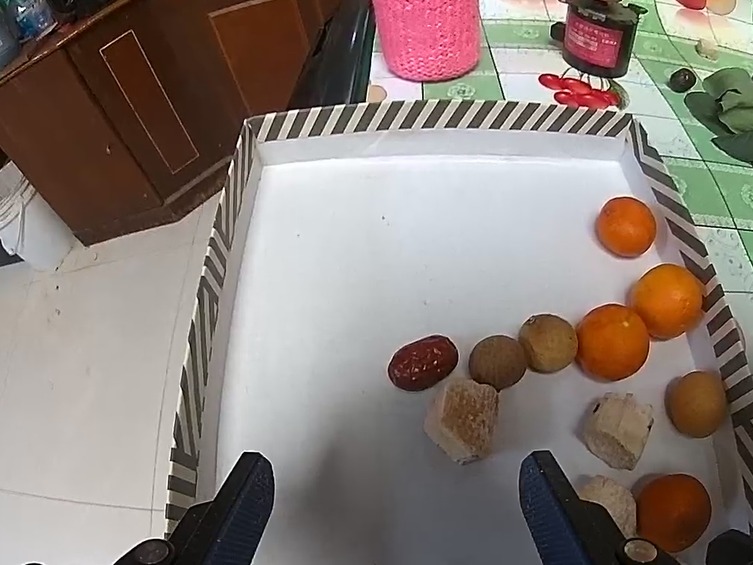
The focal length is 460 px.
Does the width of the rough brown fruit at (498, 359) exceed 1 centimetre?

yep

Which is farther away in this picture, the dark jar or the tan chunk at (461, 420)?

the dark jar

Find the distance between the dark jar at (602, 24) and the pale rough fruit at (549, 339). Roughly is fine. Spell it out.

twenty-six centimetres

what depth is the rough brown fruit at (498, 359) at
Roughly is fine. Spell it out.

eighteen centimetres

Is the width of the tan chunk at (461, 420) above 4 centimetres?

nope

